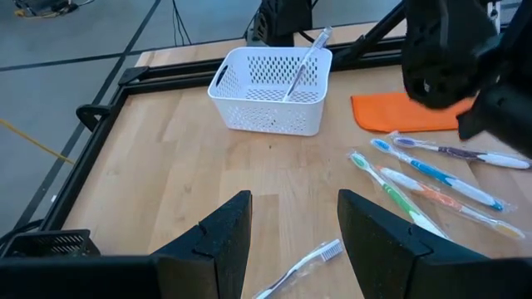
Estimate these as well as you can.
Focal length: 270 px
In this wrist-cam shot, is the orange lid at x=407, y=112 on the left or the right side of the fingers? right
I'd like the distance from the camera to the orange lid at x=407, y=112. Round it. Don't use digits. forty-six centimetres
